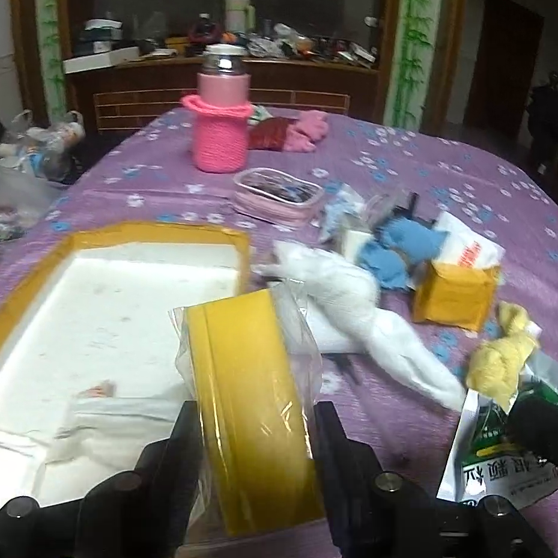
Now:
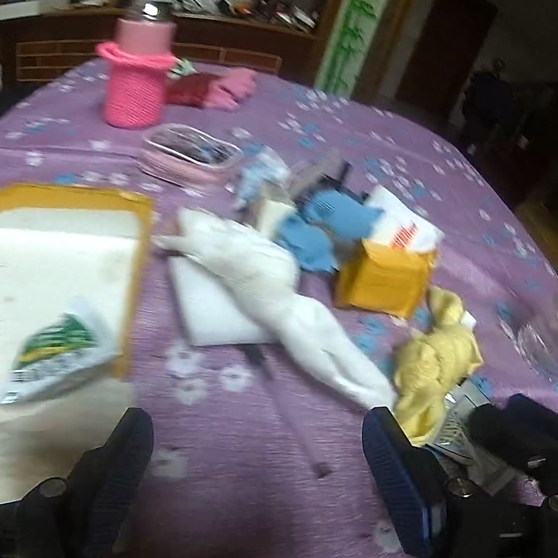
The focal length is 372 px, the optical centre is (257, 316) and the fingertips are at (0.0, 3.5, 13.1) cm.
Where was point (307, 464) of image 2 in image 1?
[388, 455]
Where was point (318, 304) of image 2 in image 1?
[395, 316]
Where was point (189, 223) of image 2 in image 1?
[283, 253]
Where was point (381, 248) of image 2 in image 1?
[449, 266]
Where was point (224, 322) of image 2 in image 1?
[318, 335]
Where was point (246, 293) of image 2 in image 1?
[335, 309]
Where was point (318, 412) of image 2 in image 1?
[398, 411]
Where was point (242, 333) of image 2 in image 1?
[334, 344]
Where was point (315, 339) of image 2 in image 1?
[394, 346]
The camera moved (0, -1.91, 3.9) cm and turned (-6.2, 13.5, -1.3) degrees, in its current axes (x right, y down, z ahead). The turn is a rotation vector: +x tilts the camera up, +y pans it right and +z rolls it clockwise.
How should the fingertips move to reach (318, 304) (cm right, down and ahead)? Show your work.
Same point in image 1: (395, 316)
Lens distortion: small
With the camera's turn undone = (395, 316) rotated by (6.2, -13.5, 1.3) degrees = (303, 279)
Disparity in y = 279 - 304 = -25 px
Pixels from centre = 279 - 316 = -37 px
Depth = (focal length · move down - pixels from centre · move ahead) / disparity = (372 · (-1.91) - (-37) · 3.9) / (-25) = (-710.52 - (-144.3)) / (-25) = -566.22 / (-25) = 22.6 cm
Right of the camera = (x - centre x) · depth / focal length = (318 - 257) · 22.6 / 372 = 3.7 cm
Down from the camera = (y - centre y) · depth / focal length = (304 - 316) · 22.6 / 372 = -0.7 cm
From the fingertips = (right, down, depth) - fingertips = (3.7, -0.7, 22.6) - (0.0, 3.5, 13.1) = (3.7, -4.2, 9.5) cm
Between the fingers? no
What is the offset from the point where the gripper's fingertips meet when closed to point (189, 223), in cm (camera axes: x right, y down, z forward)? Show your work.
Same point in image 1: (283, 253)
Lens distortion: too large to triangulate
Depth ≈ 24.5 cm
Right of the camera ≈ -4.6 cm
Down from the camera ≈ -6.3 cm
From the fingertips = (right, down, depth) - fingertips = (-4.6, -6.3, 24.5) - (0.0, 3.5, 13.1) = (-4.6, -9.8, 11.4) cm
Between the fingers? no
